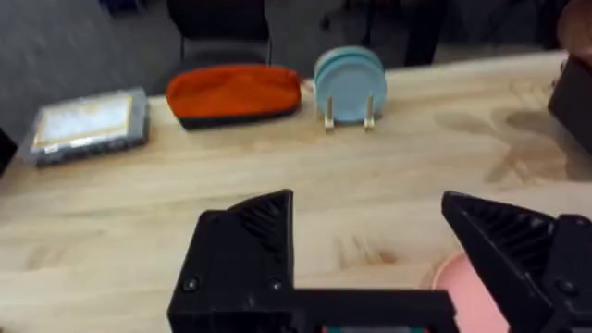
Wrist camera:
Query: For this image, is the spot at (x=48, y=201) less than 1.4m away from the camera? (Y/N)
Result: Y
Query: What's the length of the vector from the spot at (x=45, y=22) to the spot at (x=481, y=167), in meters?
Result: The distance is about 4.346m.
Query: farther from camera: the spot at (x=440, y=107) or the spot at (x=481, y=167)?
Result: The spot at (x=440, y=107) is deeper.
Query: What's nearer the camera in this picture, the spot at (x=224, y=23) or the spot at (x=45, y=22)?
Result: That's the spot at (x=224, y=23).
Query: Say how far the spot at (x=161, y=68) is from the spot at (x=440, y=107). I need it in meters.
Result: ~2.686m
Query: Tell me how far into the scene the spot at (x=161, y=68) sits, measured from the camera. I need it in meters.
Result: The spot at (x=161, y=68) sits about 2.806m away.
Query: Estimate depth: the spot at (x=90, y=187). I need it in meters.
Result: It's 0.579m away.
